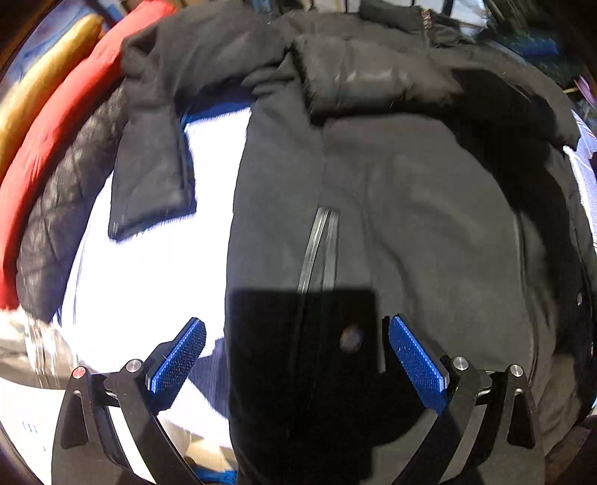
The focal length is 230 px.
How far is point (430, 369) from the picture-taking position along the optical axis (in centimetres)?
6.5

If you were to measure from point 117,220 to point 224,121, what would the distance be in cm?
17.2

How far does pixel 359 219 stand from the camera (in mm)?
167

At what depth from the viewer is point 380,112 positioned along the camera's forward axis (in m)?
0.184

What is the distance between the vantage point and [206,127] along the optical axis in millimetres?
244

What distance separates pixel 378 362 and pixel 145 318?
0.220 meters

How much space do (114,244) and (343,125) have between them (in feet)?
0.990

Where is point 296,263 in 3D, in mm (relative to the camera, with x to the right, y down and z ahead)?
(-1, 10, 160)

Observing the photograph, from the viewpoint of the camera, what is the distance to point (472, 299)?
0.130 metres

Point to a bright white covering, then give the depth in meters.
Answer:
(149, 269), 0.206 meters

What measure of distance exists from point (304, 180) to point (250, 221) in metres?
0.055

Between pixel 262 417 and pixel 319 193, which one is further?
pixel 319 193

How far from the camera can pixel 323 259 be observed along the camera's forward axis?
15.9 centimetres

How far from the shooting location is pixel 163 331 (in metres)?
0.185

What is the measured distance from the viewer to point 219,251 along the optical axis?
198 mm

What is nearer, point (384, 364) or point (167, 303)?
point (384, 364)

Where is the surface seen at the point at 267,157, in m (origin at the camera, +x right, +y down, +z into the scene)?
(-0.026, -0.079, 0.184)

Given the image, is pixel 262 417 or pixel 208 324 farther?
pixel 208 324
